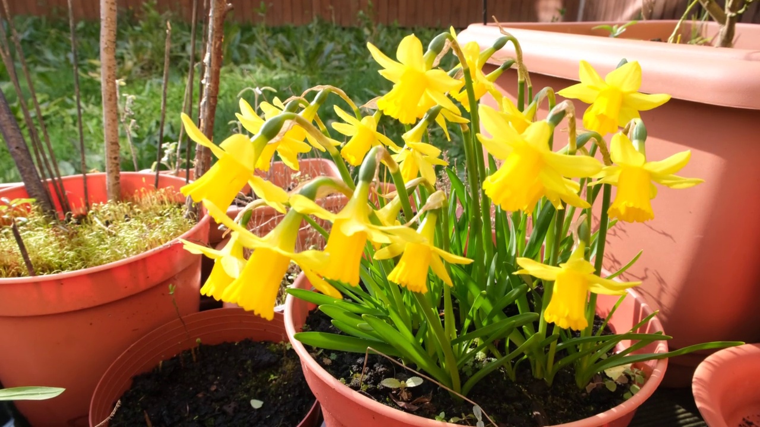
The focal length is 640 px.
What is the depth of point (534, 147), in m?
0.300
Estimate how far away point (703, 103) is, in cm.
43.8
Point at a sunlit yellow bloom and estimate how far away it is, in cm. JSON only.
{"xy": [268, 265], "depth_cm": 29.6}
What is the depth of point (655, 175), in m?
0.319
